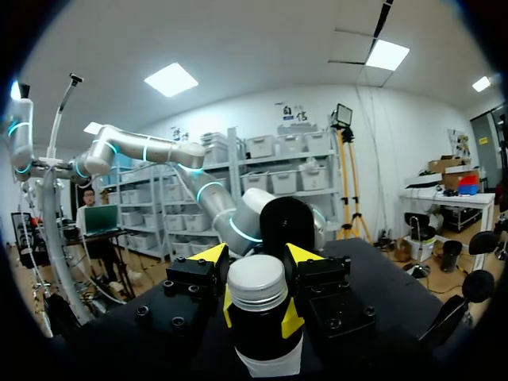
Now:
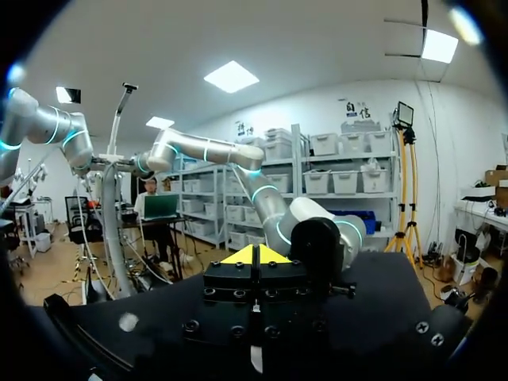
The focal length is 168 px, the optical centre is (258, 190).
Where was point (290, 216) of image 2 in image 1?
[244, 208]
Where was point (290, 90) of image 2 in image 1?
[229, 94]
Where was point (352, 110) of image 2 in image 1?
[288, 114]
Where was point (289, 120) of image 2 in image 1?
[225, 124]
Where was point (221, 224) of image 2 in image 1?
[163, 235]
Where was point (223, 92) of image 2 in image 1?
[161, 96]
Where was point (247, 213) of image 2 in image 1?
[187, 221]
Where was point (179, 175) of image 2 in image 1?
[116, 185]
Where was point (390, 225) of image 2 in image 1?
[335, 219]
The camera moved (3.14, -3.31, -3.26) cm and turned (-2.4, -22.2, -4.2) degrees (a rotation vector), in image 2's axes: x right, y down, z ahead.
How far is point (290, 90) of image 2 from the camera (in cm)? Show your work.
In image 1: (229, 94)
Lens distortion: too large to triangulate
Depth by eye ≈ 227.5 cm
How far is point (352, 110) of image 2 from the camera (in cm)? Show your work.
In image 1: (288, 114)
Lens distortion: too large to triangulate
Depth by eye ≈ 183.3 cm
